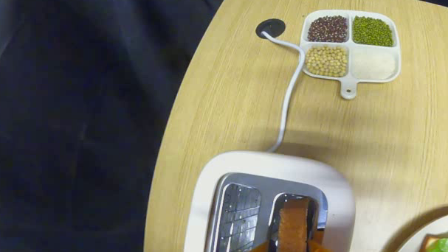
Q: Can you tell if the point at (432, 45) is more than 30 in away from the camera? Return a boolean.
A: false
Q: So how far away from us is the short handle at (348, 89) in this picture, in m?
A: around 0.30 m
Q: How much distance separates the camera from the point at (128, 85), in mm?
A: around 739 mm
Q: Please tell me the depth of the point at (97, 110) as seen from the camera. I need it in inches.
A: around 26 in
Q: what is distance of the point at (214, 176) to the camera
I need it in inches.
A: around 7 in
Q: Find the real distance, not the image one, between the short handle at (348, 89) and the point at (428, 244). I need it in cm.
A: around 27 cm
